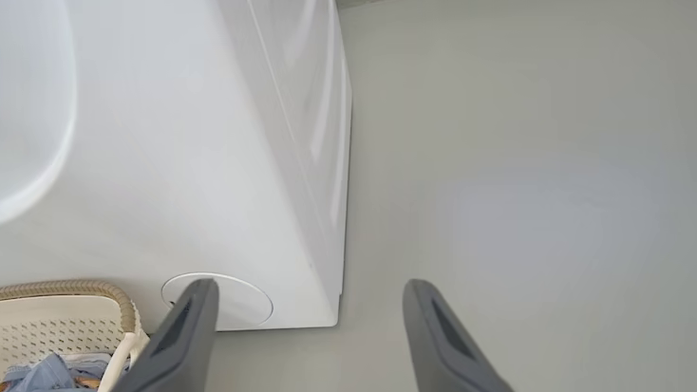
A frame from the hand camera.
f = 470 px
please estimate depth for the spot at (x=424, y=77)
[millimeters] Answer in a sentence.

The camera is separated from the spot at (x=424, y=77) by 755 mm.

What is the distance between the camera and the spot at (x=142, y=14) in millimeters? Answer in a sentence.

Relative to the camera, the spot at (x=142, y=14) sits at a depth of 225 mm.

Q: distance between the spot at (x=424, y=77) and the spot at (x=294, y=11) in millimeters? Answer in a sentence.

The real-world distance between the spot at (x=424, y=77) and the spot at (x=294, y=11) is approximately 403 mm.

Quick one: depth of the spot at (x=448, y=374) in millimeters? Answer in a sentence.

The spot at (x=448, y=374) sits 80 mm from the camera.

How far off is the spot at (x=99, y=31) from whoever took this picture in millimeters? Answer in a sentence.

The distance between the lens and the spot at (x=99, y=31) is 231 mm.

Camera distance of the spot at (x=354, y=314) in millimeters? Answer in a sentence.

In this image, the depth of the spot at (x=354, y=314) is roughly 479 mm.

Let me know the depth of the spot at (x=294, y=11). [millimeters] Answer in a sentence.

The scene depth at the spot at (x=294, y=11) is 387 mm.

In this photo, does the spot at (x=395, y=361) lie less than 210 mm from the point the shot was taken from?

Nope

